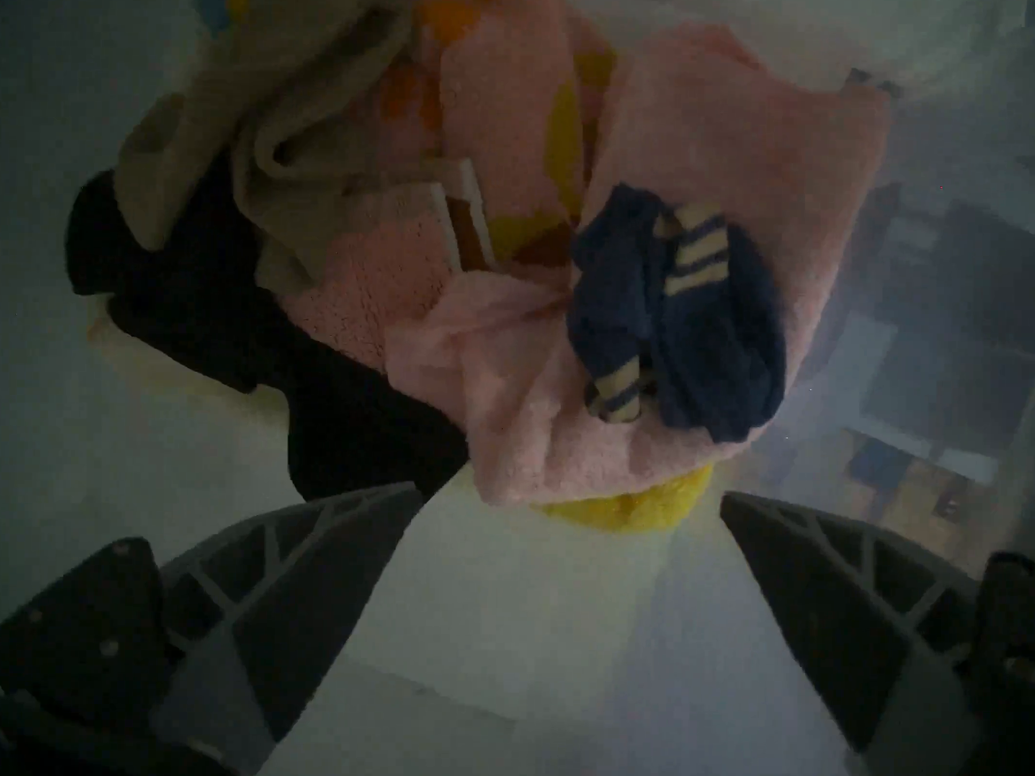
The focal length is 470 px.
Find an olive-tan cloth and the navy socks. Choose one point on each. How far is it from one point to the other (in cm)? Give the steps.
Olive-tan cloth: at (276, 84), depth ≈ 15.9 cm
Navy socks: at (677, 312), depth ≈ 16.4 cm
Gap in the image plane ≈ 17.4 cm
Depth gap = 16.4 - 15.9 = 0.5 cm
Distance = √(gap in the image plane² + depth gap²) = √(17.4² + 0.5²) = 17.4 cm
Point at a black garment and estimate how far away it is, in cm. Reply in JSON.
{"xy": [224, 312], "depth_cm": 18.8}
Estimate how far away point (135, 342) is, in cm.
20.5
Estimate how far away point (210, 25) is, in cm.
19.9
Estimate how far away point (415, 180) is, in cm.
19.9
